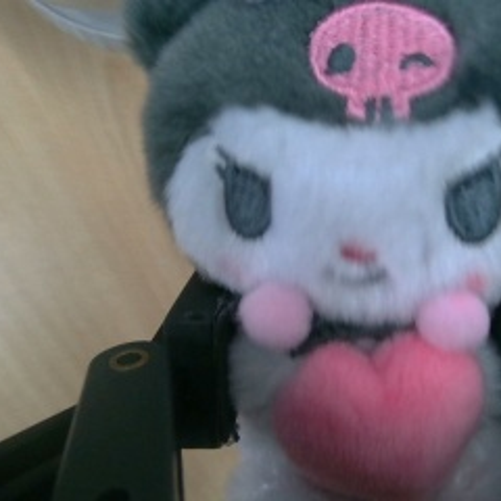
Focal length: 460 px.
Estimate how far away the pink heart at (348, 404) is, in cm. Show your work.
True size ≈ 2.9 cm
Edge pixels: (286, 385), (463, 442)
Size in the image = √((463 - 286)² + (442 - 385)²) = 186 px
Distance from the camera = focal length × true size / size in the image = 460 × 2.9 / 186 = 7.2 cm
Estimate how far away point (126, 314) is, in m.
0.231
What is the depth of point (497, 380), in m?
0.079
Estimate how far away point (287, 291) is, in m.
0.073
